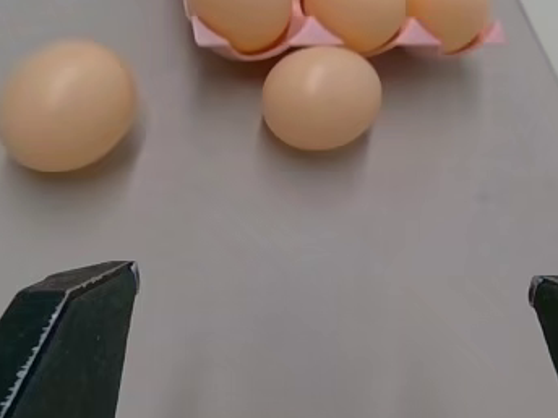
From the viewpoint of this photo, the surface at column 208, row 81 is twenty-five centimetres away.
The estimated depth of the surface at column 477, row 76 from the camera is twenty-nine centimetres.
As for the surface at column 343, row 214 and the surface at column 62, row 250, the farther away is the surface at column 343, row 214.
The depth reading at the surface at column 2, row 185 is twenty-one centimetres.
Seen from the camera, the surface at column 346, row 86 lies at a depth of twenty-four centimetres.
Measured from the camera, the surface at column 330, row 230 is twenty-three centimetres away.
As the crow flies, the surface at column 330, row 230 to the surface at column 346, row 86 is five centimetres.
